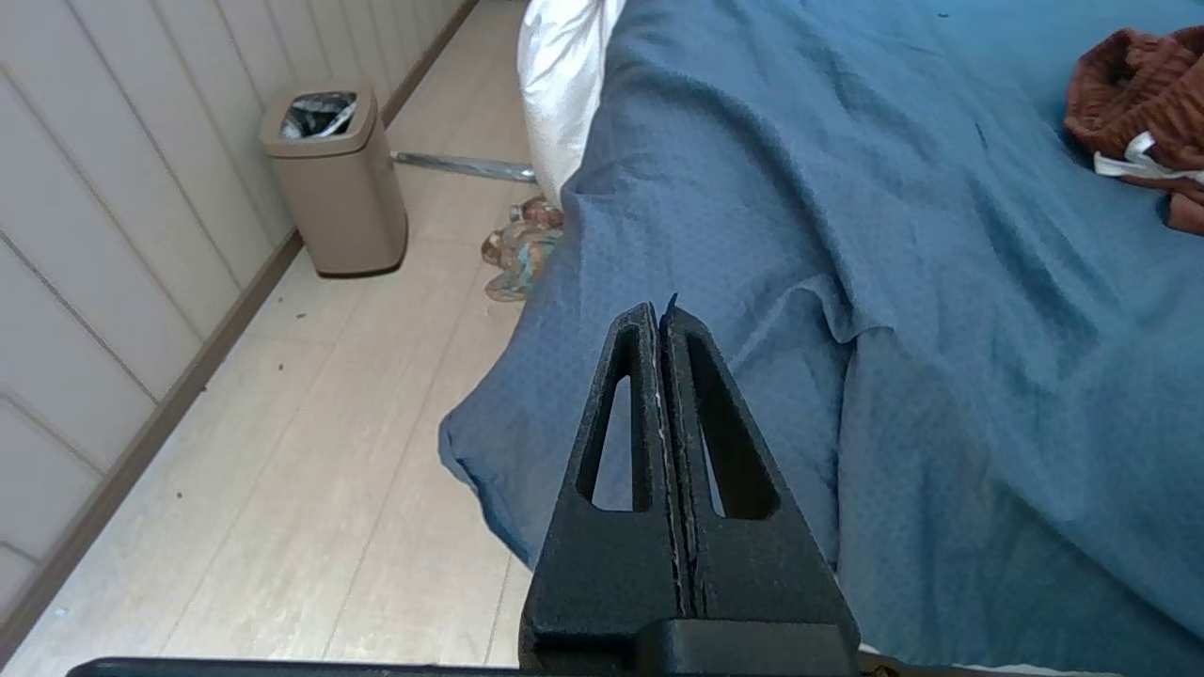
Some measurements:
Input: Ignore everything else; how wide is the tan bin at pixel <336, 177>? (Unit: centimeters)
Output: It measures about 18.7 cm.
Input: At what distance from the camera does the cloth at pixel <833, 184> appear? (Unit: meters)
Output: The camera is 0.360 m from the cloth at pixel <833, 184>.
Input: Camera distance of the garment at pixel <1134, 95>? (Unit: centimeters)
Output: Around 41.5 cm.
